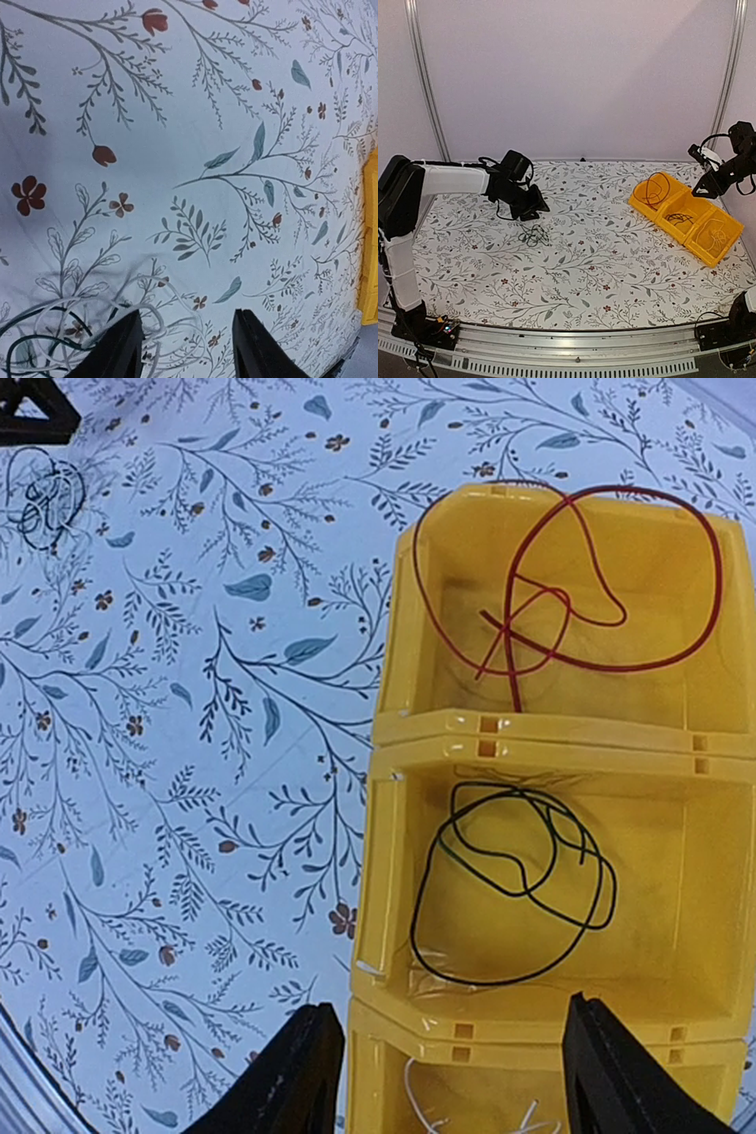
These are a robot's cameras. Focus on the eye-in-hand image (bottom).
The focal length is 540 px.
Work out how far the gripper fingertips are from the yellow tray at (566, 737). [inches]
roughly 5.3 in
